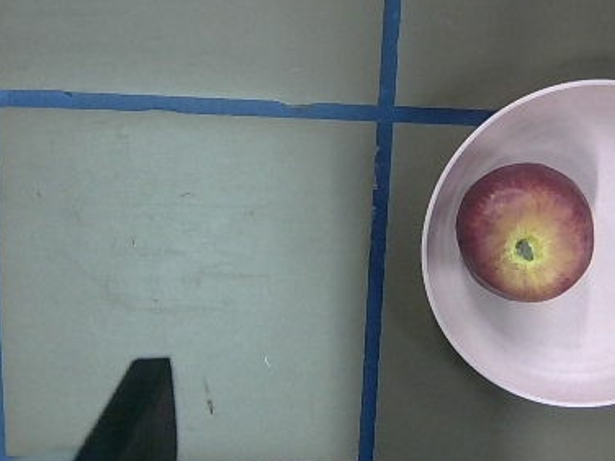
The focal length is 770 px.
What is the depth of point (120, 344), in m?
0.479
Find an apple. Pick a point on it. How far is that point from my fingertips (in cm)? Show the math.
Where the fingertips would meet: pixel (402, 377), depth ≈ 15.9 cm
Apple: pixel (524, 218), depth ≈ 39.5 cm
Ahead = object depth - fingertip depth = 39.5 - 15.9 = 23.6 cm
Right of the fingertips ≈ 8.0 cm
Down from the fingertips ≈ -2.5 cm
Straight-line distance = √(ahead² + right² + down²) = √(23.6² + 8.0² + (-2.5)²) = 25.0 cm
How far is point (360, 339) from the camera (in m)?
0.481
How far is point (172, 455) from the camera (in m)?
0.143
